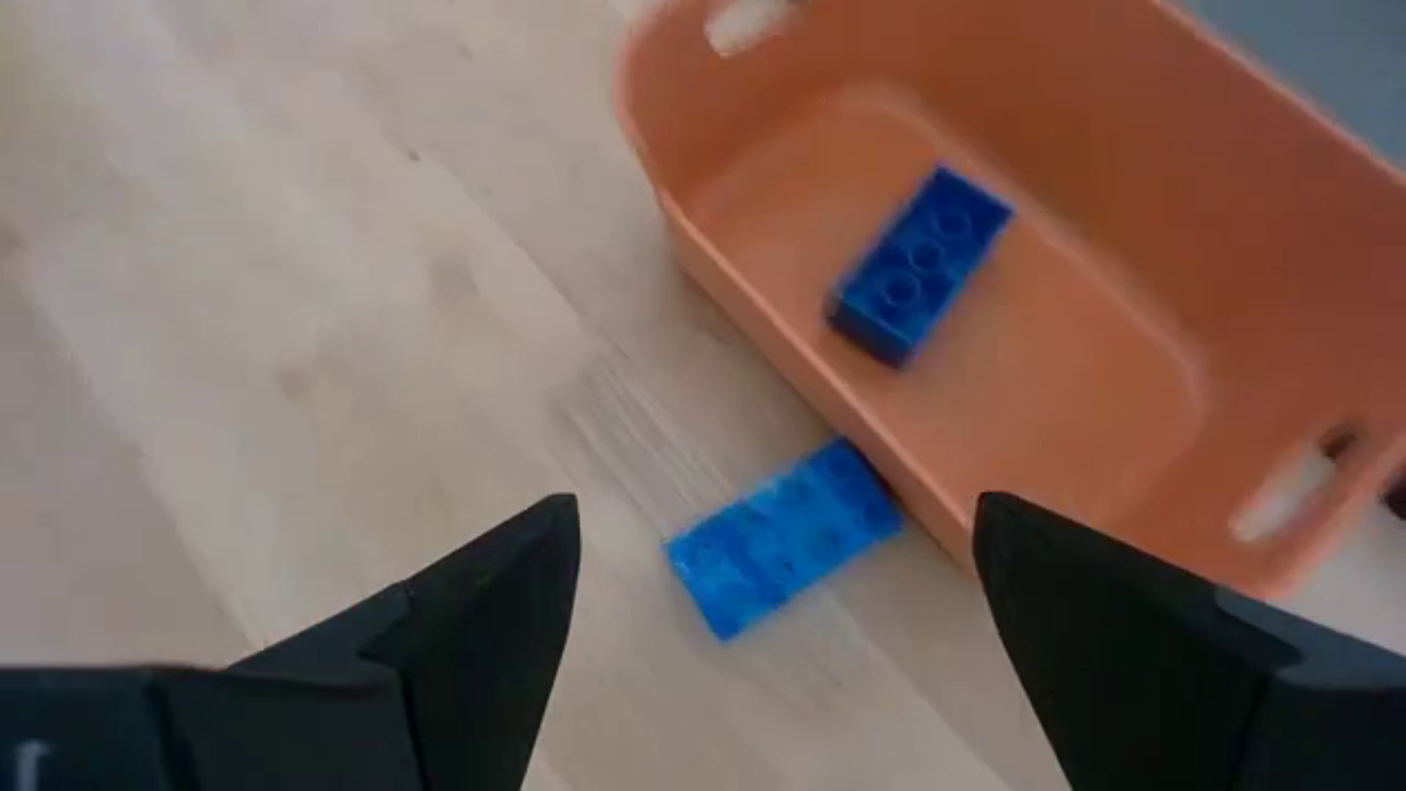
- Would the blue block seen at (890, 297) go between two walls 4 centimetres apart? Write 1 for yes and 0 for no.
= 1
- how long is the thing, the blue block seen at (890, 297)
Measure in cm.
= 6.5
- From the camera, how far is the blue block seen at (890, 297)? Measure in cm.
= 22.6
